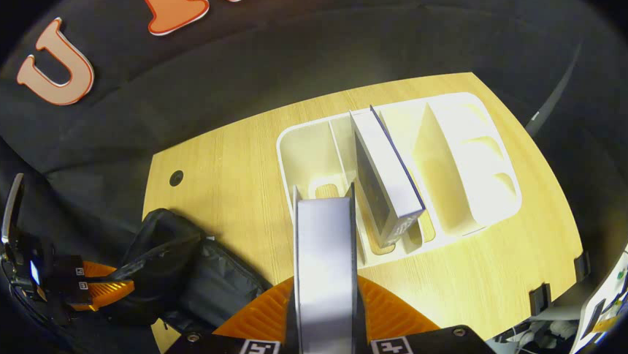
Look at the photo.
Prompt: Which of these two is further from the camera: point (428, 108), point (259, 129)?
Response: point (259, 129)

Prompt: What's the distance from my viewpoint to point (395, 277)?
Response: around 14.0 inches

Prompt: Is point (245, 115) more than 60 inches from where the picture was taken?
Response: no

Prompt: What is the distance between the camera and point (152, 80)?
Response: around 15.5 inches

